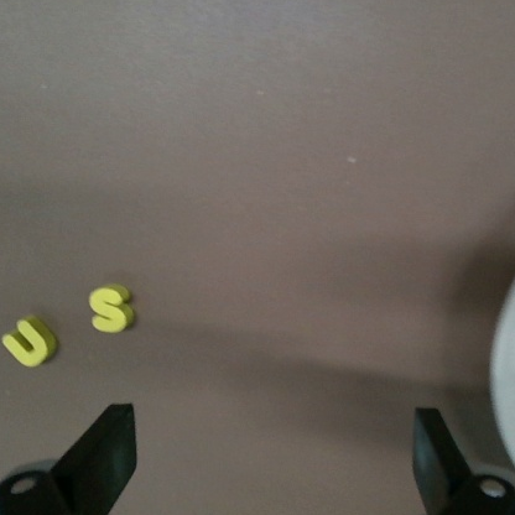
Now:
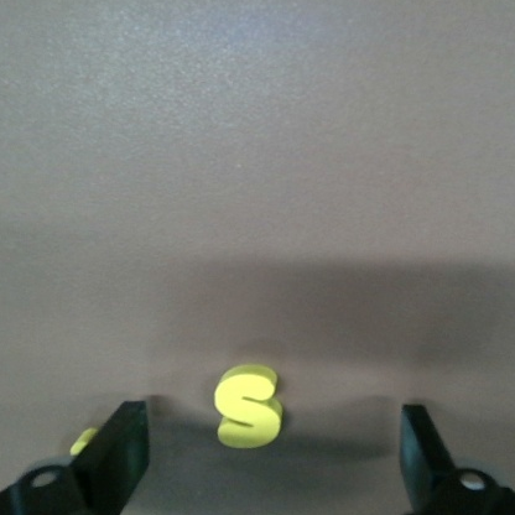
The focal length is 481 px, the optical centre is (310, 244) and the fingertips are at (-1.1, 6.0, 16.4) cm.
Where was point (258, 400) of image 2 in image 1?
[113, 304]
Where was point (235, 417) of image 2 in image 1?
[101, 313]
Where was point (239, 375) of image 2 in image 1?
[102, 289]
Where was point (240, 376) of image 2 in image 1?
[102, 290]
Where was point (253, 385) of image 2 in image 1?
[109, 295]
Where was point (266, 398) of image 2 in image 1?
[118, 303]
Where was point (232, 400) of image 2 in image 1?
[99, 303]
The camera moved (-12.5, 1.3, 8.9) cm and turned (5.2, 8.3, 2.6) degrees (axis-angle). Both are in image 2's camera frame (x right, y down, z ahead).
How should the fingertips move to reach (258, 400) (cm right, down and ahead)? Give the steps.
In image 1: (113, 304)
Lens distortion: small
With the camera's turn undone = (113, 304) rotated by (-5.2, -8.3, -2.6) degrees = (26, 367)
Shift in x = 26 - 258 = -232 px
Pixels from centre = 26 - 310 = -284 px
Depth = (focal length * move right - pixels from centre * move ahead) / shift = (481 * (-12.5) - (-284) * 8.9) / (-232) = (-6012.5 - (-2527.6)) / (-232) = -3484.9 / (-232) = 15.0 cm
Right of the camera = (x - centre x) * depth / focal length = (258 - 310) * 15.0 / 481 = -1.6 cm
Down from the camera = (y - centre y) * depth / focal length = (400 - 244) * 15.0 / 481 = 4.9 cm
From the fingertips = (right, down, depth) - fingertips = (-1.6, 4.9, 15.0) - (-1.1, 6.0, 16.4) = (-0.5, -1.1, -1.4) cm
If I closed now, would that point be between the fingertips? maybe
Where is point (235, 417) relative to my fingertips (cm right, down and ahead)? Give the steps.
In image 1: (101, 313)
Lens distortion: small
With the camera's turn undone = (101, 313) rotated by (-5.2, -8.3, -2.6) degrees = (12, 378)
Shift in x = 12 - 235 = -223 px
Pixels from centre = 12 - 310 = -298 px
Depth = (focal length * move right - pixels from centre * move ahead) / shift = (481 * (-12.5) - (-298) * 8.9) / (-223) = (-6012.5 - (-2652.2)) / (-223) = -3360.3 / (-223) = 15.1 cm
Right of the camera = (x - centre x) * depth / focal length = (235 - 310) * 15.1 / 481 = -2.4 cm
Down from the camera = (y - centre y) * depth / focal length = (417 - 244) * 15.1 / 481 = 5.4 cm
From the fingertips = (right, down, depth) - fingertips = (-2.4, 5.4, 15.1) - (-1.1, 6.0, 16.4) = (-1.3, -0.6, -1.3) cm
If I closed now, would that point be between the fingertips? yes
